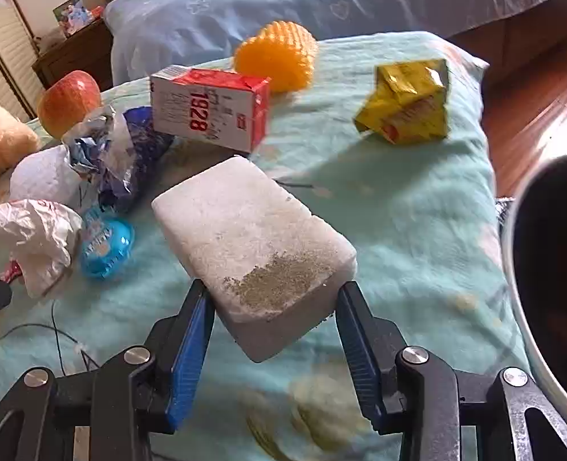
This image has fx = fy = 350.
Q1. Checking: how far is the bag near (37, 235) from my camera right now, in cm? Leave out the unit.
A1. 19.1

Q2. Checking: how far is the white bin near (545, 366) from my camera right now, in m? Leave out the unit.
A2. 0.113

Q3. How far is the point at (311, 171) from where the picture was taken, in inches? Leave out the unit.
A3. 8.1

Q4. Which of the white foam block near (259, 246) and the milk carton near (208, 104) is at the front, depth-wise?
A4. white foam block

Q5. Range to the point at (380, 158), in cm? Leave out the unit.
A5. 20.1

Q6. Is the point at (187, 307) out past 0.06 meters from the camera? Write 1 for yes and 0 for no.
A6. 1

